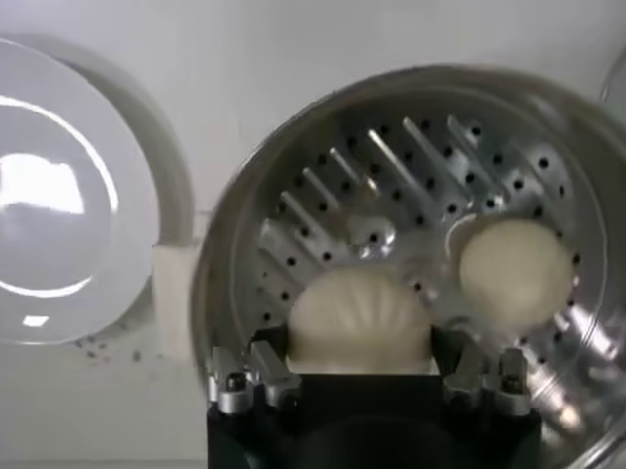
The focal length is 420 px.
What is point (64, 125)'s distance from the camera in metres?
0.439

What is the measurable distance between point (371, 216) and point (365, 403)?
0.567ft

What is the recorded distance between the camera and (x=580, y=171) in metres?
0.278

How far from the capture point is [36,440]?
21.83 inches

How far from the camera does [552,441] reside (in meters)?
0.286

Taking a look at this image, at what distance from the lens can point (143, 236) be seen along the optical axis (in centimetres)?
45.6

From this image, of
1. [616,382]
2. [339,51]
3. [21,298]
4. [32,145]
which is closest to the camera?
[616,382]

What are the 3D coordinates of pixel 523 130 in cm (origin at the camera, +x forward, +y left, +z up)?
(27.7, -14.5, 7.1)

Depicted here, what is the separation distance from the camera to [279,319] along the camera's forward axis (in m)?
0.330

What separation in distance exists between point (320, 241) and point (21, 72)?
0.349m

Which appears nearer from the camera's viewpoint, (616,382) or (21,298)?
(616,382)

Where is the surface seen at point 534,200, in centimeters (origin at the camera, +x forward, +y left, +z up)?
(29.0, -16.0, 2.4)

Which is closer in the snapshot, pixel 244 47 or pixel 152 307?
pixel 244 47

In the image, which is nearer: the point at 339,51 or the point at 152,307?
the point at 339,51

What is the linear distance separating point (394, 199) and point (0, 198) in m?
0.429

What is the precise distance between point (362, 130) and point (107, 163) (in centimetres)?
29.2

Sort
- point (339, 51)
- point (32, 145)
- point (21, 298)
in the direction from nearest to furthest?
point (339, 51) → point (32, 145) → point (21, 298)

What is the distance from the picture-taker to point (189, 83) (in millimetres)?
424

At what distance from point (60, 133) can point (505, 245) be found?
43.7cm

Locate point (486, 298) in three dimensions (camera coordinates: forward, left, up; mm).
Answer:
(276, -118, -44)

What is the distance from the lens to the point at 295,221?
308mm

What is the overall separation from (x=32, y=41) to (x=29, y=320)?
11.86 inches

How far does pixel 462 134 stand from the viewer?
285 mm
